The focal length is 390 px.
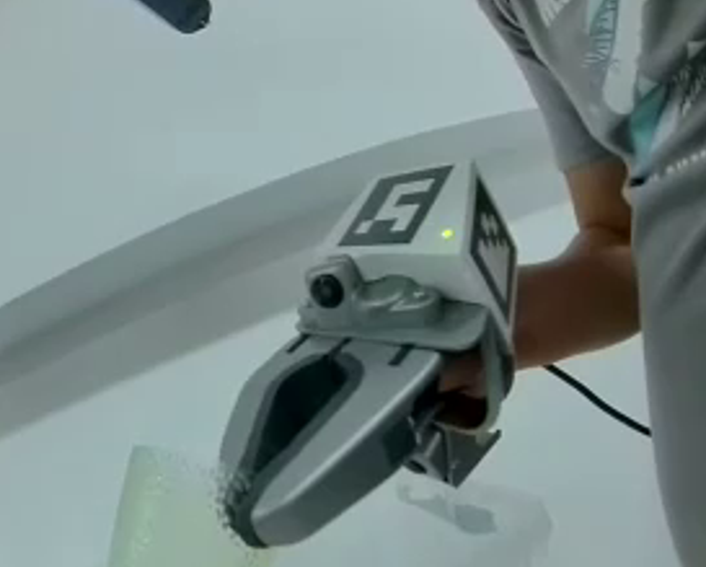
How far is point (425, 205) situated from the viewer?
0.193 metres

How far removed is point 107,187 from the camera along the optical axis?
46.4 cm

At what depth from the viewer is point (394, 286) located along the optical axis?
18.4cm

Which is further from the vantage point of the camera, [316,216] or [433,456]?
[316,216]

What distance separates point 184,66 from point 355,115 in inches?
10.14

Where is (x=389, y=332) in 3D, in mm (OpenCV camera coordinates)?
(16, 21, 178)

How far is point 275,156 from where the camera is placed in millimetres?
522

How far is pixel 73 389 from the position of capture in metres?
0.504

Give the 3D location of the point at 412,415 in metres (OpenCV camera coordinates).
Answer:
(0.025, 0.051, 0.154)

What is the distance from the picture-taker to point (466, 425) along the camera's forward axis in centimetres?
18.9

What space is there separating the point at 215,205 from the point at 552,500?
0.721 m

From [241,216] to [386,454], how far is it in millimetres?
485

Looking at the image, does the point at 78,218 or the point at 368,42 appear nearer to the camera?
the point at 78,218

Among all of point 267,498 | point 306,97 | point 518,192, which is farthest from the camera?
point 518,192

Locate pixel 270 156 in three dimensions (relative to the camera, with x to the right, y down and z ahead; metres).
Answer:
(-0.102, -0.171, 0.520)

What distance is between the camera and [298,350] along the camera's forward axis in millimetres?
191

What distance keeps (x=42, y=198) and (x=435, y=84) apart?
603 millimetres

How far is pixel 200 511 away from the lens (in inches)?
4.51

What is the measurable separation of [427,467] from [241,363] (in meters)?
0.439

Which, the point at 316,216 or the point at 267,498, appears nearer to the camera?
the point at 267,498

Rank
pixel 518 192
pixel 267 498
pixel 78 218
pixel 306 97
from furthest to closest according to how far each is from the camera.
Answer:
pixel 518 192 > pixel 306 97 > pixel 78 218 > pixel 267 498

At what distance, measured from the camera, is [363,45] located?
2.012ft

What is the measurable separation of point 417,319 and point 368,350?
25 millimetres
